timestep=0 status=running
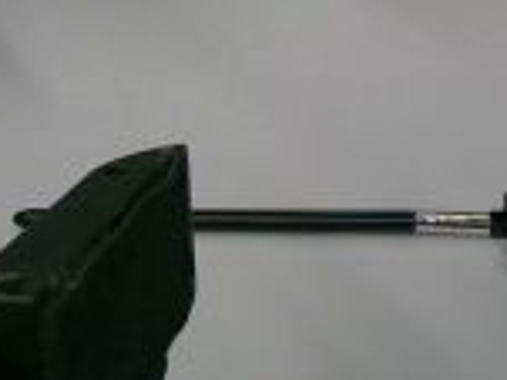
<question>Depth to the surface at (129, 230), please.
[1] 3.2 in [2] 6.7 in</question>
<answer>1</answer>
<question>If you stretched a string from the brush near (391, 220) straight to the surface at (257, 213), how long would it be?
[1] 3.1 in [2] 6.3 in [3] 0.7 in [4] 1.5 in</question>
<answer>4</answer>
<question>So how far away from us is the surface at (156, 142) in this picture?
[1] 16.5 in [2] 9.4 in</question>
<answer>2</answer>
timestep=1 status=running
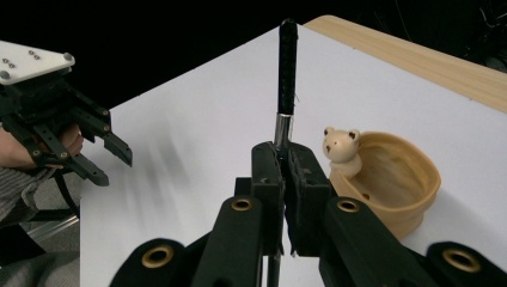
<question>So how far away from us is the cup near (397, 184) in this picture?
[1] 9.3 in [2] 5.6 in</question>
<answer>1</answer>
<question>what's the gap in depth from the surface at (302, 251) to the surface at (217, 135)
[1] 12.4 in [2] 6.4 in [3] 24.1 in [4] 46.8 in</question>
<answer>1</answer>
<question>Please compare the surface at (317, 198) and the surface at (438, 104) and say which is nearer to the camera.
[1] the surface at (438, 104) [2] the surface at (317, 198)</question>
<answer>2</answer>
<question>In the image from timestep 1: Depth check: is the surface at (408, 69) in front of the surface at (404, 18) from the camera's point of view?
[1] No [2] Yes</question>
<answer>2</answer>
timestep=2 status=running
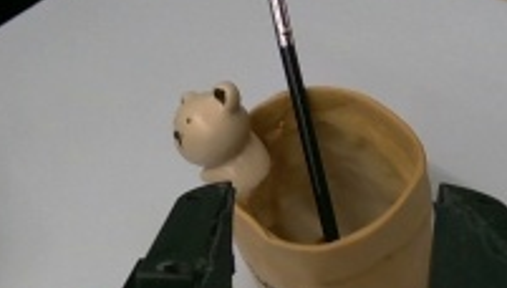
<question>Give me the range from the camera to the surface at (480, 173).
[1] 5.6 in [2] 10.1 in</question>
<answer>2</answer>
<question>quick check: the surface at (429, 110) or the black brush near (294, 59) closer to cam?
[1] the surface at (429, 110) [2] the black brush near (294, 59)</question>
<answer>2</answer>
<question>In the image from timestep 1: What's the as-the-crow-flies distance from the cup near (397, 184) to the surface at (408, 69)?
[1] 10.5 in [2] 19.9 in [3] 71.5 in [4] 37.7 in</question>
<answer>1</answer>
